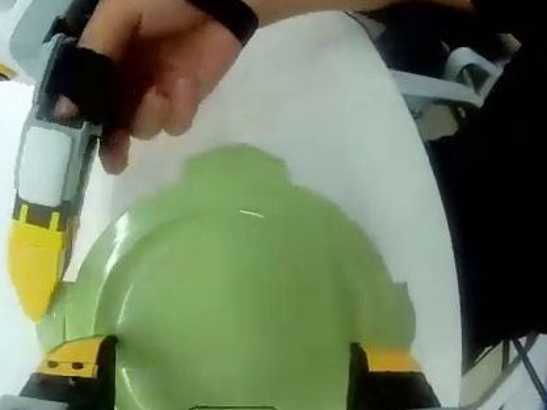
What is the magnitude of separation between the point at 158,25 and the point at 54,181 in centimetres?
8.6

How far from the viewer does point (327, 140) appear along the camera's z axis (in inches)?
9.41

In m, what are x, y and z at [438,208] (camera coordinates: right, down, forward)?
(0.164, 0.000, 0.239)

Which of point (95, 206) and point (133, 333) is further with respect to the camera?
point (95, 206)

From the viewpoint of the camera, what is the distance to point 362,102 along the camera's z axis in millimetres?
261

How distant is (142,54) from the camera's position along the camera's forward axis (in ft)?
0.362

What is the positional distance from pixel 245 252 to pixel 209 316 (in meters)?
0.033

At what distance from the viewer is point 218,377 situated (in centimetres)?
10.8

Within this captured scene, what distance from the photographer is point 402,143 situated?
0.254 m

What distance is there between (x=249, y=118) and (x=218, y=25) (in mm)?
116

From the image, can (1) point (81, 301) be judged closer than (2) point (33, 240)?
No

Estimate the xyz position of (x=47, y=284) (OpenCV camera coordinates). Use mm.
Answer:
(-97, 33, 87)

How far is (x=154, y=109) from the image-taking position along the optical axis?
119 millimetres

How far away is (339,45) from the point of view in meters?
0.287

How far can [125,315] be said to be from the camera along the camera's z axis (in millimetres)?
107

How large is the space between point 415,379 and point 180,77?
0.542ft

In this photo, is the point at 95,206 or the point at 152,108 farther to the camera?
the point at 95,206

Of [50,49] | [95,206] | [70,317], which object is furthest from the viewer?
[95,206]

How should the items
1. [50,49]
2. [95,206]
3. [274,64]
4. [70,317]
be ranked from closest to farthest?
[50,49] < [70,317] < [95,206] < [274,64]

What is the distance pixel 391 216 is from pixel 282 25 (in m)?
0.248

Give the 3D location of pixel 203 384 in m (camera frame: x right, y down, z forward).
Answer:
(-0.030, 0.084, 0.107)

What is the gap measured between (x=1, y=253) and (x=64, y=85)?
208 mm

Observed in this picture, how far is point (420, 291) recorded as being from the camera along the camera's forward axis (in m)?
0.211
